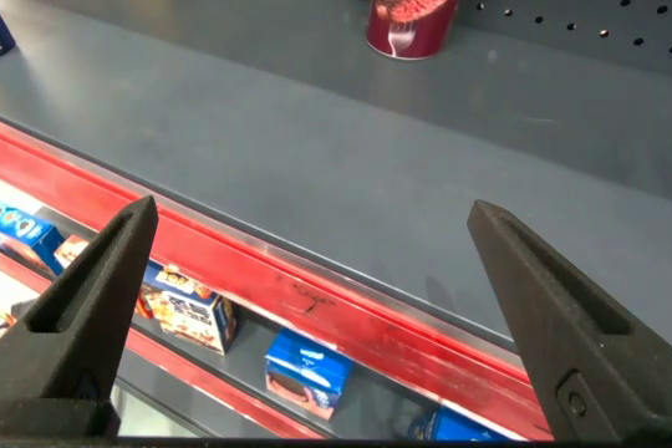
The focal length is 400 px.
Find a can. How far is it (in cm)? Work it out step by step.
Location: (408, 23)
Opposite edges: (367, 29), (447, 29)
Size in pixels = 447 - 367 = 80 px
Physical size ~ 6.8 cm
Distance from the camera = focal length * physical size / size in pixels = 400 * 6.8 / 80 = 34.0 cm
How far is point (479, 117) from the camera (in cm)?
32.0
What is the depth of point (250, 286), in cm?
28.5
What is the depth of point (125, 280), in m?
0.096
